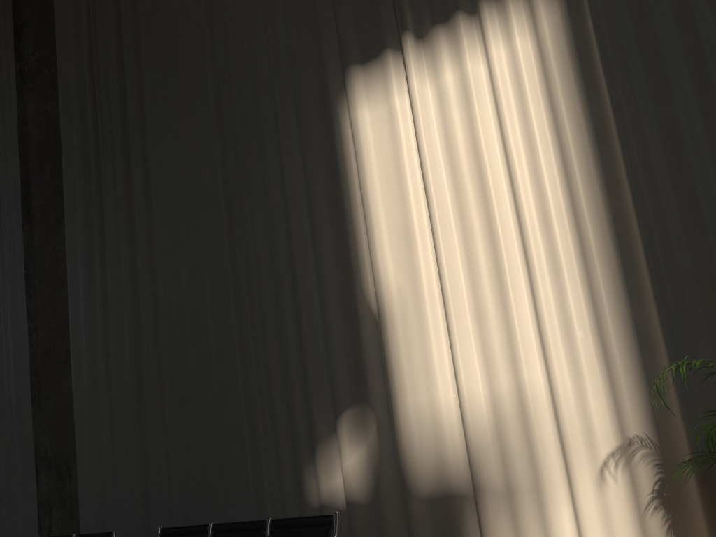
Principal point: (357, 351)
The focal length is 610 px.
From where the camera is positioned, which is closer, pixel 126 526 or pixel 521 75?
pixel 521 75

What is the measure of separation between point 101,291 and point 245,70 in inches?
113

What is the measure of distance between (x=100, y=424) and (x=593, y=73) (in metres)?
5.87

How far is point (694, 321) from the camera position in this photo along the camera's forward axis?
12.3 ft

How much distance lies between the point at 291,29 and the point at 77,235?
356cm

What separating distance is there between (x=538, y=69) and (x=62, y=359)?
20.3 feet

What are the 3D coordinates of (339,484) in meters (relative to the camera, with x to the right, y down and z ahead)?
(-0.15, 1.12, 5.14)

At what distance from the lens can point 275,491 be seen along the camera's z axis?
543 centimetres

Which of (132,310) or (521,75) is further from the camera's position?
(132,310)

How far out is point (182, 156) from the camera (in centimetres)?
634

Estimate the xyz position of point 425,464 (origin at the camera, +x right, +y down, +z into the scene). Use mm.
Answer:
(510, 854, 4645)

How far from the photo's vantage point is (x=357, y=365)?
501 cm

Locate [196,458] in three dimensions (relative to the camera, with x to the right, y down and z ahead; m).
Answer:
(-1.56, 1.04, 5.96)

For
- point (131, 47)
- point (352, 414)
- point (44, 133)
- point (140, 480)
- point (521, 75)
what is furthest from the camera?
point (44, 133)

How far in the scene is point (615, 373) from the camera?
3928 millimetres

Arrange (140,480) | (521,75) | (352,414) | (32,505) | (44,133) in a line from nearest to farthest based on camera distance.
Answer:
(521,75) → (352,414) → (140,480) → (32,505) → (44,133)

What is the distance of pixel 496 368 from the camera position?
14.4ft

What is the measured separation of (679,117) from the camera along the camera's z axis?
3.84 m

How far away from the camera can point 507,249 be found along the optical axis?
14.5 ft

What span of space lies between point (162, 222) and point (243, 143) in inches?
51.3

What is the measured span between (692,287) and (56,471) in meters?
7.03

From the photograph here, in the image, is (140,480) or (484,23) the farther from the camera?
(140,480)

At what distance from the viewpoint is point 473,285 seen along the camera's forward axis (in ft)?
14.9
